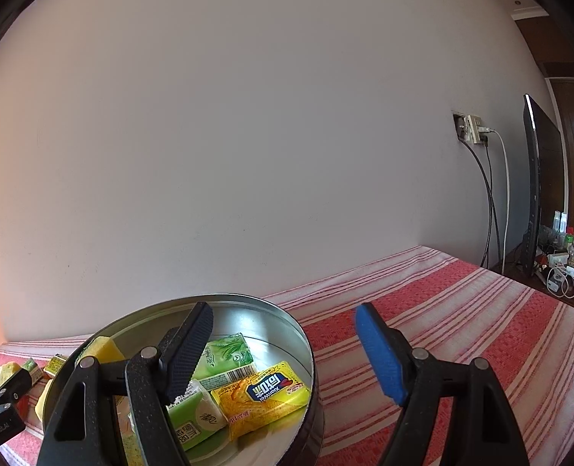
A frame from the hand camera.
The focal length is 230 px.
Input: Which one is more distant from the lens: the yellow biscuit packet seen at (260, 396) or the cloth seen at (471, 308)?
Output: the cloth
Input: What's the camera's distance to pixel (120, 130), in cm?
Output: 27.8cm
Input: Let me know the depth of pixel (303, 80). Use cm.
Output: 34.0cm
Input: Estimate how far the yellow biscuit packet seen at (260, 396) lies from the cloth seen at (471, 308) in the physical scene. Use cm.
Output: 28.8cm
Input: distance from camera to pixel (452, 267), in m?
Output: 0.349m
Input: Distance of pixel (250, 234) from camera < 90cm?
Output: yes
